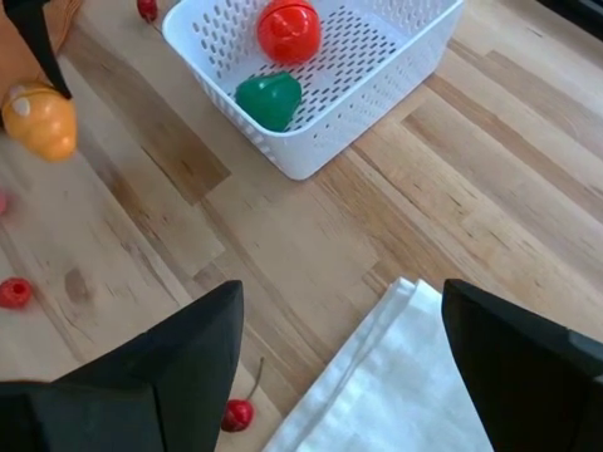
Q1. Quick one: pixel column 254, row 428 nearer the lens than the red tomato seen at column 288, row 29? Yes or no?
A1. yes

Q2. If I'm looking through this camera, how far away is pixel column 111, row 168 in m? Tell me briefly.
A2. Estimated at 0.361 m.

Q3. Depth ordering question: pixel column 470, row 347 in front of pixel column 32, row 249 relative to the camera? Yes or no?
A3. yes

